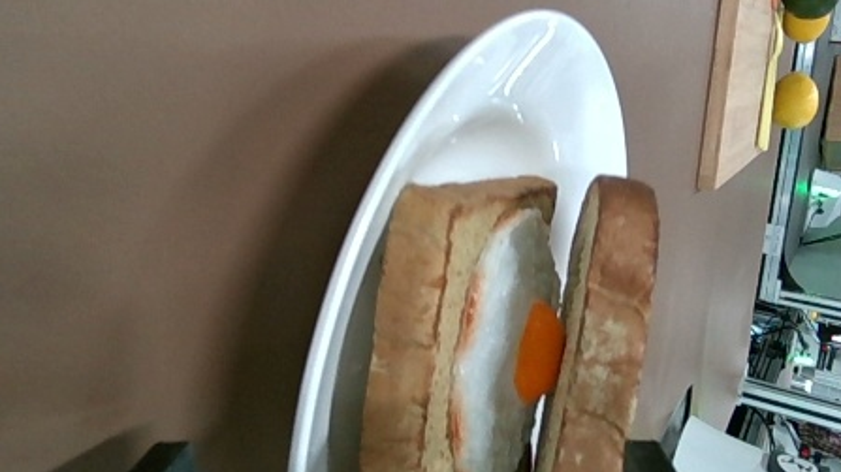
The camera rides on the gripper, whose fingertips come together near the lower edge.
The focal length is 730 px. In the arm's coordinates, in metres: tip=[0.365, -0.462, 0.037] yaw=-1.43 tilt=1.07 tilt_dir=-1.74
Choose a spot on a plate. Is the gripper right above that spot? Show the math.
Plate: pixel (522, 102)
Spot straight below the gripper: (264, 398)
Gap right in the image ≈ 0.114 m
Gap up in the image ≈ 0.053 m
Image right, in the arm's axes = (cos(yaw), sin(yaw)) = (cos(-1.43), sin(-1.43)) = (0.140, -0.990)
Image up, in the arm's axes = (-sin(yaw), cos(yaw)) = (0.990, 0.140)
Move = gap right × image right + gap up × image up = 0.114 × (0.140, -0.990) + 0.053 × (0.990, 0.140) = (0.068, -0.105) m
Goal = tip + move = (0.365, -0.462) + (0.068, -0.105) = (0.433, -0.567) m
Length of the move = √(0.068² + (-0.105)²) = 0.125 m
Lined up (within 0.02 m)? 0.125 ≥ 0.02, so no
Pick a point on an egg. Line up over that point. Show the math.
Egg: pixel (514, 275)
Spot straight below the gripper: (264, 398)
Gap right in the image ≈ 0.071 m
Gap up in the image ≈ 0.010 m
Image right, in the arm's axes = (cos(yaw), sin(yaw)) = (cos(-1.43), sin(-1.43)) = (0.140, -0.990)
Image up, in the arm's axes = (-sin(yaw), cos(yaw)) = (0.990, 0.140)
Move = gap right × image right + gap up × image up = 0.071 × (0.140, -0.990) + 0.010 × (0.990, 0.140) = (0.020, -0.069) m
Goal = tip + move = (0.365, -0.462) + (0.020, -0.069) = (0.385, -0.531) m
Length of the move = √(0.020² + (-0.069)²) = 0.072 m
Lined up already (within 0.02 m)? 0.072 ≥ 0.02, so no
